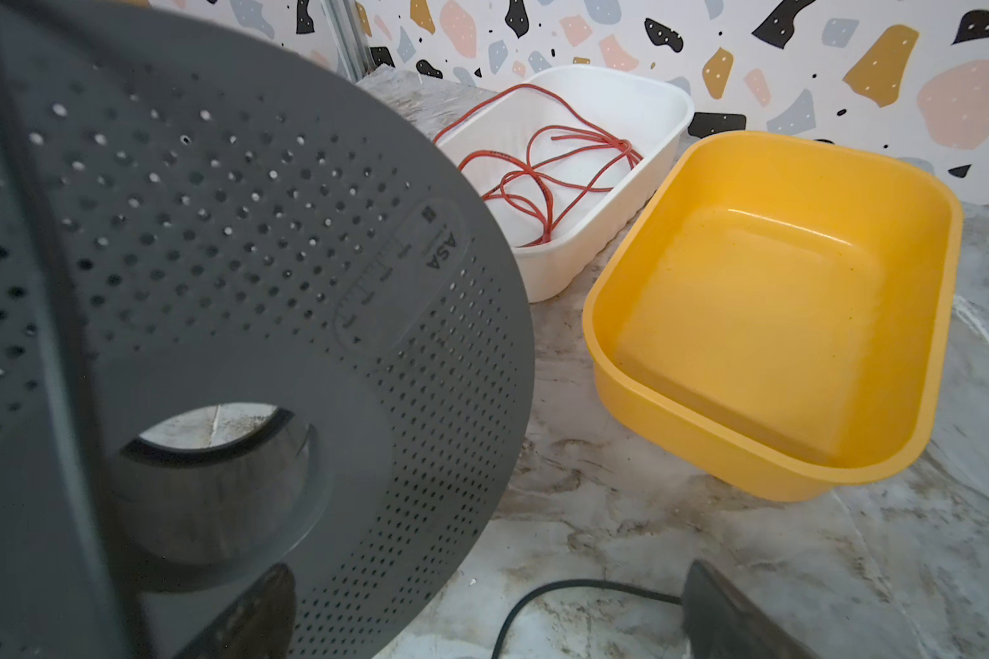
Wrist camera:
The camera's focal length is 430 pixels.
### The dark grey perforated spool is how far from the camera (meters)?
0.085 meters

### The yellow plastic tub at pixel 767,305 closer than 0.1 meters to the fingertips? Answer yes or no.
No

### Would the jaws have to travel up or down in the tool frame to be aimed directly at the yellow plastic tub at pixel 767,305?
Down

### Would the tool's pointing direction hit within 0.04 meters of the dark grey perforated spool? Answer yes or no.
No

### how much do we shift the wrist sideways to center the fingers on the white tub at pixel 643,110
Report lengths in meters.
Right: 0.150 meters

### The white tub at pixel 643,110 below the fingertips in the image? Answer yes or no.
No

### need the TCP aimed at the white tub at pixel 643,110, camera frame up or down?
Up

